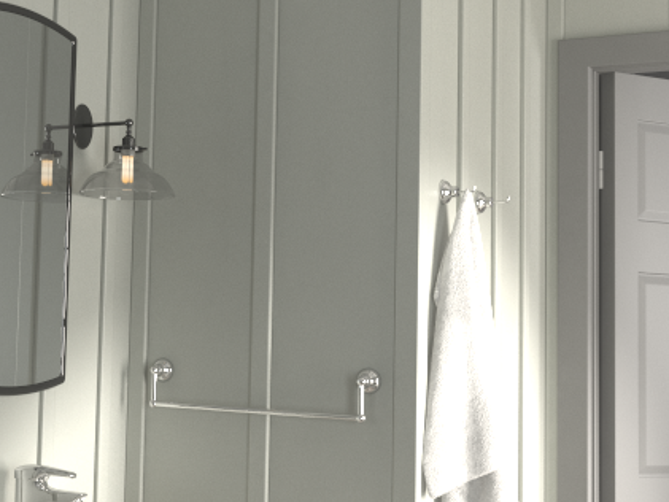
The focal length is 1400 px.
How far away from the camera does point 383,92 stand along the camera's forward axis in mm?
3345

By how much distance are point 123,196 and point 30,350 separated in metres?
0.48

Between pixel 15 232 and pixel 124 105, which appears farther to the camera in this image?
pixel 124 105

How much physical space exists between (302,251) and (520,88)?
37.9 inches

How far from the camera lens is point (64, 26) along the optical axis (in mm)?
3282

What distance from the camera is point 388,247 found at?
332 cm

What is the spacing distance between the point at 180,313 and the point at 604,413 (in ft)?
4.38

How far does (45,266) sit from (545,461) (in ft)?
5.50

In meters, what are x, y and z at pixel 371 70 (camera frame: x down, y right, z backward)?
(-0.42, 0.08, -3.36)

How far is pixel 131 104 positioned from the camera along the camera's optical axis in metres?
3.58

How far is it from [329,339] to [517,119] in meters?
0.99

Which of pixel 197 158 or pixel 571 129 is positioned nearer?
pixel 197 158

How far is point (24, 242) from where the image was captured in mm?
3125

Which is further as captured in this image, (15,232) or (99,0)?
(99,0)

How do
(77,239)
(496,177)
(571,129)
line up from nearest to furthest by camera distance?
1. (77,239)
2. (496,177)
3. (571,129)

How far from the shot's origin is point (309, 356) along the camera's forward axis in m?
3.38

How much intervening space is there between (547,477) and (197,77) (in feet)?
5.08

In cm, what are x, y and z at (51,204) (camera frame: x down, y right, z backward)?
(-11, -65, -322)

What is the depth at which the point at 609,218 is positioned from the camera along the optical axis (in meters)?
4.21

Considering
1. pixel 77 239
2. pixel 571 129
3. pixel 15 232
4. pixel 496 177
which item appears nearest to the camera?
pixel 15 232

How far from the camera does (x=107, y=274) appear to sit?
3.45 meters

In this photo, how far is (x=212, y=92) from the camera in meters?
3.53

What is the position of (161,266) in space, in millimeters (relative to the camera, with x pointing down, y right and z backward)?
(39, -435, -3555)
